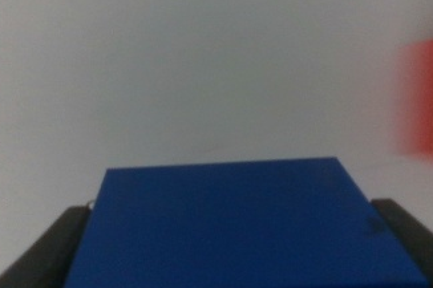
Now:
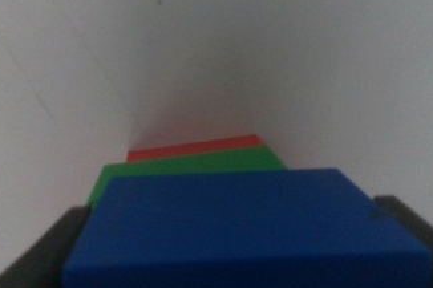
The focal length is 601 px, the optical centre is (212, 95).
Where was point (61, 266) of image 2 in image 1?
on the gripper
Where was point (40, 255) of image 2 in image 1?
on the gripper
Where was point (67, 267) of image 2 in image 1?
on the gripper
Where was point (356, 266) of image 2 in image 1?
on the gripper
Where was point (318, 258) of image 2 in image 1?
on the gripper
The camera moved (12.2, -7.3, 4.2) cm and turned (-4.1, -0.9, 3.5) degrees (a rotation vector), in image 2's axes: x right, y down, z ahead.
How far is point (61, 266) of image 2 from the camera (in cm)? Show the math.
Same point in image 1: it moves with the camera, so can't triangulate
Depth ≈ 9.5 cm
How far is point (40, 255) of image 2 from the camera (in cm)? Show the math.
Same point in image 1: it moves with the camera, so can't triangulate
Depth ≈ 9.7 cm
